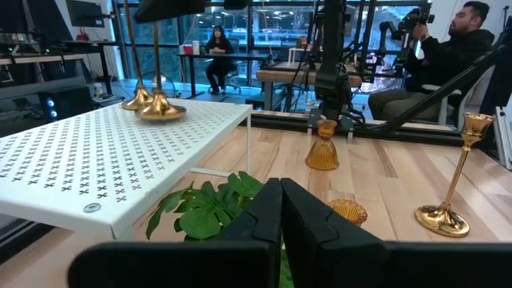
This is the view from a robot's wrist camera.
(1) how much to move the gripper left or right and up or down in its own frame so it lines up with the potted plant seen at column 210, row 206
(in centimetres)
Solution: It's 4.6 centimetres to the left and 5.6 centimetres down.
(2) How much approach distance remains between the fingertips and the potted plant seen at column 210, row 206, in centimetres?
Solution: It's 7.5 centimetres.
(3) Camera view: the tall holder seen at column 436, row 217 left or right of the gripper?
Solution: My answer: right.
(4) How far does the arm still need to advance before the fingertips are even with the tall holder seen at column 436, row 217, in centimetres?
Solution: Around 21.8 centimetres to go.
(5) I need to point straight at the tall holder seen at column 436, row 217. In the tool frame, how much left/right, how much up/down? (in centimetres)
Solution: To line the gripper up with the tall holder seen at column 436, row 217 in its own frame, it should move 24.7 centimetres to the right and 16.6 centimetres down.
